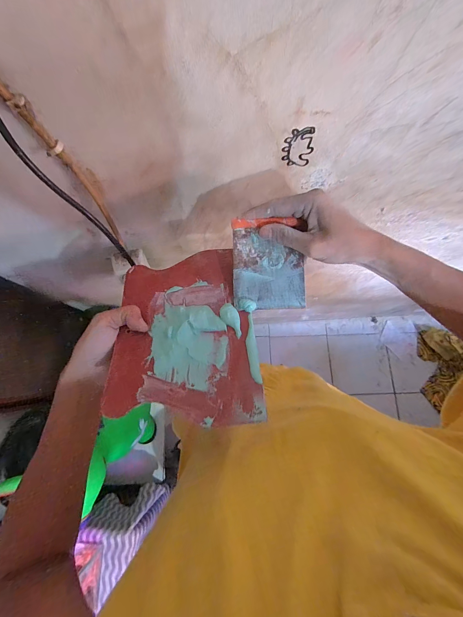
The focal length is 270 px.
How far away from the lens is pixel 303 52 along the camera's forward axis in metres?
0.22

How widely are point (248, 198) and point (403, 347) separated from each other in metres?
1.36

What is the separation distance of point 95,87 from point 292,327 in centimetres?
129.1

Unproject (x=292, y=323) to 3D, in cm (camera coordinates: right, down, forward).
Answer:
(31.8, 8.0, 141.8)

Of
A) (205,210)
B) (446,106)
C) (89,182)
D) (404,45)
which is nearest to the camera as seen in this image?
(404,45)

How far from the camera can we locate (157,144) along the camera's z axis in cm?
30.5

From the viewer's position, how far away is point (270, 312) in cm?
141.6

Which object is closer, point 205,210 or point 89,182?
point 89,182

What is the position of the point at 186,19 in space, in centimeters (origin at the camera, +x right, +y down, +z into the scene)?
(-3.3, -20.9, 19.6)

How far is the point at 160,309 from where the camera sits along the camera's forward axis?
30.5cm

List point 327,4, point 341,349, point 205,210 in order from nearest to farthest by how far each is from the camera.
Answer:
point 327,4 < point 205,210 < point 341,349

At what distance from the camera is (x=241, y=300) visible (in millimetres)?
301

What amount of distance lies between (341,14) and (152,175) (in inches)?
9.64

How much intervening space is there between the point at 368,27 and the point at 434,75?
0.282 feet

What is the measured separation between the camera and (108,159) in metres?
0.33

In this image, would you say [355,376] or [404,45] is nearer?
[404,45]

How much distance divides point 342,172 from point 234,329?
10.04 inches

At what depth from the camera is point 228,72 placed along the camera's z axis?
23.2 centimetres

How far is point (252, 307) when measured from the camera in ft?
0.98

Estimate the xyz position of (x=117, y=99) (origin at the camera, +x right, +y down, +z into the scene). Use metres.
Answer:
(-0.106, -0.195, 0.253)

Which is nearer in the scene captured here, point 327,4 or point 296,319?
point 327,4

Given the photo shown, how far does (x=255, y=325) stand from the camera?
4.670 feet

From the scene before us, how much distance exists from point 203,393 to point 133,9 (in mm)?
294
